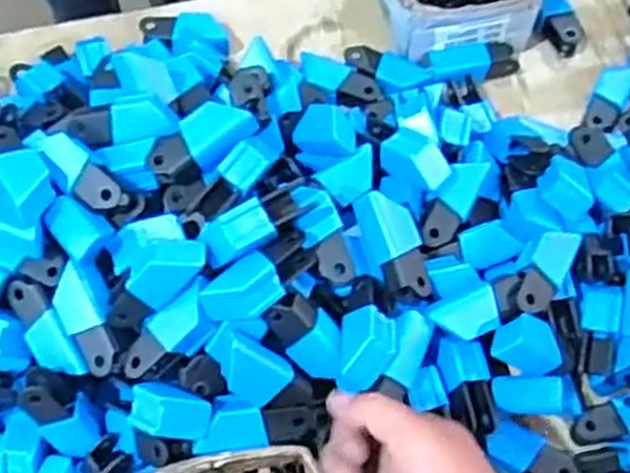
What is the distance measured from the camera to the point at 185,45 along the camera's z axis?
804 mm

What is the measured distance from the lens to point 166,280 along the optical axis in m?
0.574

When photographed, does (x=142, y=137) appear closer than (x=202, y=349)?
No

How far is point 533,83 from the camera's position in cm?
83.8

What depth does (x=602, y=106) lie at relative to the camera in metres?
0.802

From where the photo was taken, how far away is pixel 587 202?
2.177 feet

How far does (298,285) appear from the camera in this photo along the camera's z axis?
621 mm

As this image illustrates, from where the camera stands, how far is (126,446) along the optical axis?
602 millimetres

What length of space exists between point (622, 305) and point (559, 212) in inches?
3.56

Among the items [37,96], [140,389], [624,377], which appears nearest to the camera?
[140,389]

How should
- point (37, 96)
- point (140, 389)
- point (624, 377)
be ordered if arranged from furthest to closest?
1. point (37, 96)
2. point (624, 377)
3. point (140, 389)

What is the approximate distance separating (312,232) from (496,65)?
321mm

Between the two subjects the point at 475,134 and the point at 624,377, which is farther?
the point at 475,134

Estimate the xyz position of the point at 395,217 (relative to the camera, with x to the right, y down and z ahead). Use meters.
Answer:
(0.062, -0.015, 0.630)

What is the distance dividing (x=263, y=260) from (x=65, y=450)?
20.2 centimetres

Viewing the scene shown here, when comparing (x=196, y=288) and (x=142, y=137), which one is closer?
(x=196, y=288)

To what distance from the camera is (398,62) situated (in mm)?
812

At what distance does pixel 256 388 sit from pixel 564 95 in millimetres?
454

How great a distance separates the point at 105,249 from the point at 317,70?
0.982 feet

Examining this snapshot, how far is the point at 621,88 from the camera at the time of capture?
2.663ft

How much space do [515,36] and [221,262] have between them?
0.421 metres

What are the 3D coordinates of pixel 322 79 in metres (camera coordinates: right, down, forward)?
(0.008, -0.151, 0.801)

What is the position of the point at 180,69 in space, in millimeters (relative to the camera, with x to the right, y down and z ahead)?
(-115, -142, 713)
